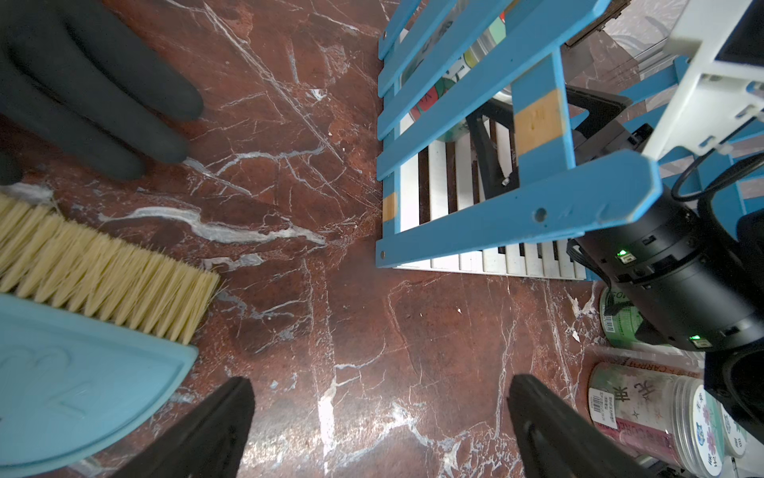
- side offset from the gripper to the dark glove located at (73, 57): left: 15 centimeters
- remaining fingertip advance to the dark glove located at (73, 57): 10 centimeters
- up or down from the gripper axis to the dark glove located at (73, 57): up
